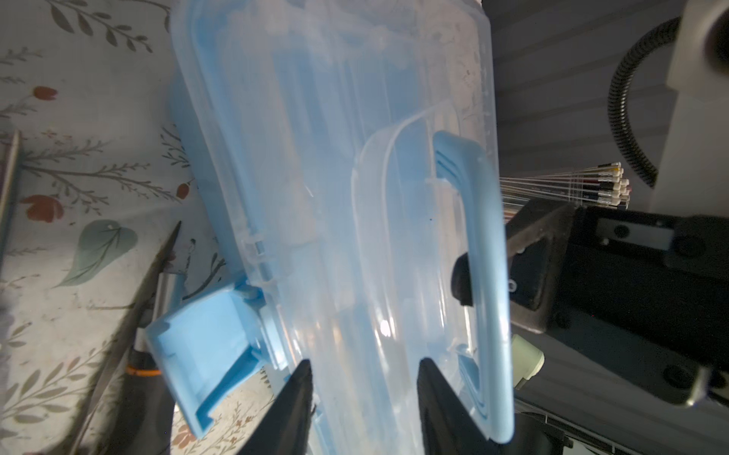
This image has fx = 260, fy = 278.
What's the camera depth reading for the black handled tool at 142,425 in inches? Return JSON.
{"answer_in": 4.9}

